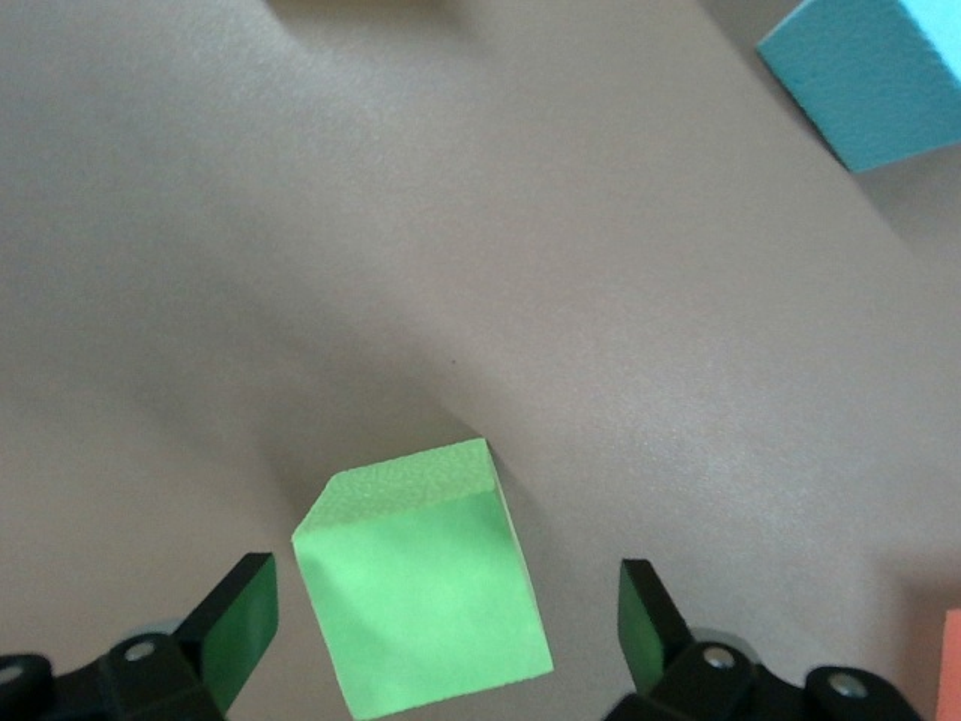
If a robot sorting these two by position mixed up its rule and ordered them left-to-right instead of right-to-left, which comes first, the light blue block near 868,66 or the green block near 406,547?
The green block
If you cropped rows off the bottom of the photo one at a time, which of the light blue block near 868,66 or the green block near 406,547 would disappear first?
The green block
Sweeping across the picture rightward, which of the light blue block near 868,66 or the green block near 406,547 gets touched last?
The light blue block
